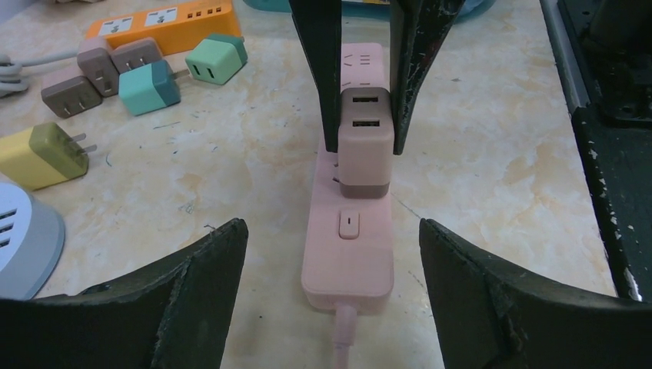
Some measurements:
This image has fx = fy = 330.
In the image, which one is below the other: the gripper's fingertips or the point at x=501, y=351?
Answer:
The point at x=501, y=351.
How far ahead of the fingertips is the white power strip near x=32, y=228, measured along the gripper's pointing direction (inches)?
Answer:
1.2
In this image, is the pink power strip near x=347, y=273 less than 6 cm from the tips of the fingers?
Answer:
Yes.
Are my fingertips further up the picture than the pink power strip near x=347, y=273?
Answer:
Yes.
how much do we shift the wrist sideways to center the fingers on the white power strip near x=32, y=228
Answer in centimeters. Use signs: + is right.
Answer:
-18.9
